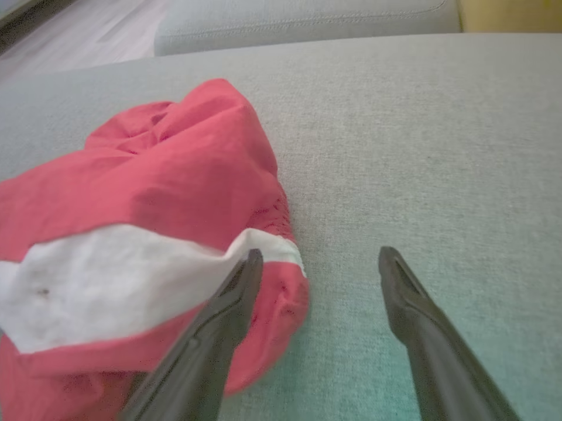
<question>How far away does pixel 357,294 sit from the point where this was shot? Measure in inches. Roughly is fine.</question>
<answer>I'd say 6 inches.</answer>
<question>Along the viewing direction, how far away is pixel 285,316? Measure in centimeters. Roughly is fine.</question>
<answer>The camera is 12 centimeters from pixel 285,316.</answer>
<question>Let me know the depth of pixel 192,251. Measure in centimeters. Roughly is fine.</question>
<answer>11 centimeters from the camera.</answer>
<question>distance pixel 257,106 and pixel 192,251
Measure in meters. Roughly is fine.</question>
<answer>Just about 0.18 meters.</answer>
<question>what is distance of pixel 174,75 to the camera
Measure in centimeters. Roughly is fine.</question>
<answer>34 centimeters from the camera.</answer>
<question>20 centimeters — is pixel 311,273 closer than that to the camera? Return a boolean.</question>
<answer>true</answer>
